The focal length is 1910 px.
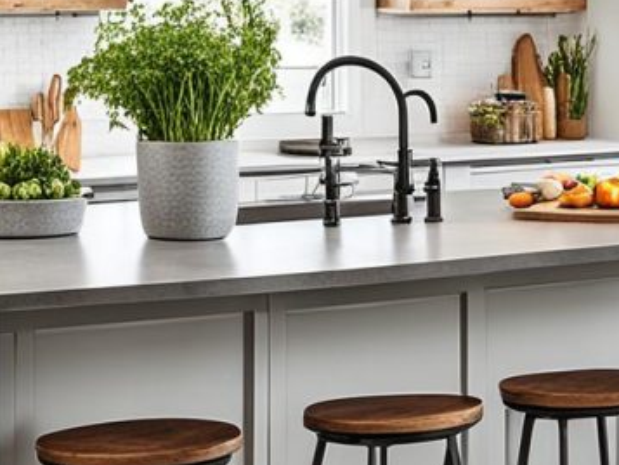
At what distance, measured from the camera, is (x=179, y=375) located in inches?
170

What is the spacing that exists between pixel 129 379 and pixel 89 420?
0.13m

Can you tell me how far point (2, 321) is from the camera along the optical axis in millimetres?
4069

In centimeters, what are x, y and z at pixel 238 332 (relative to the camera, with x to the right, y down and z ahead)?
(-16, 23, 438)

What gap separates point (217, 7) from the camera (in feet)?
25.2

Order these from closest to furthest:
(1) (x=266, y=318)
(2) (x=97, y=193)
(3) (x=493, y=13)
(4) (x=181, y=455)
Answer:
(4) (x=181, y=455)
(1) (x=266, y=318)
(2) (x=97, y=193)
(3) (x=493, y=13)

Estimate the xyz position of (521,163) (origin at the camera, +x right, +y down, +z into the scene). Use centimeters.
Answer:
(87, -28, 779)

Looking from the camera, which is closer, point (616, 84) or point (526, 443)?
point (526, 443)

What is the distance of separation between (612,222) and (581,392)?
29.9 inches

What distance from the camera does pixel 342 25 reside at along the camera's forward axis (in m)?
8.07

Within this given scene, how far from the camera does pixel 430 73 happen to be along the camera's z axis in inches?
326

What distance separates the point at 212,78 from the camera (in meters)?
4.50

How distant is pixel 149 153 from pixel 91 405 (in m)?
0.66

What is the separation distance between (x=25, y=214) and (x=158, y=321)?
0.51 meters

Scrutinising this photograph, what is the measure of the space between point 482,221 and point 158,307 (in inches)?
42.4

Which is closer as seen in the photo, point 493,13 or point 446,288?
point 446,288

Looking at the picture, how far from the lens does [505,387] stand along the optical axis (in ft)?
14.1

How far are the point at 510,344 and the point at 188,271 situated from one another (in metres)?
1.09

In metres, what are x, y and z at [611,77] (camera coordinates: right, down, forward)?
(1.33, -0.68, 8.36)

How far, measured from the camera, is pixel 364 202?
20.1ft

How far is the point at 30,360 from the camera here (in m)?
4.13

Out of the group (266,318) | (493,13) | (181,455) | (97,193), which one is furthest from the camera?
(493,13)

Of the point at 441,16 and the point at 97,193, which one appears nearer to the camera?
the point at 97,193
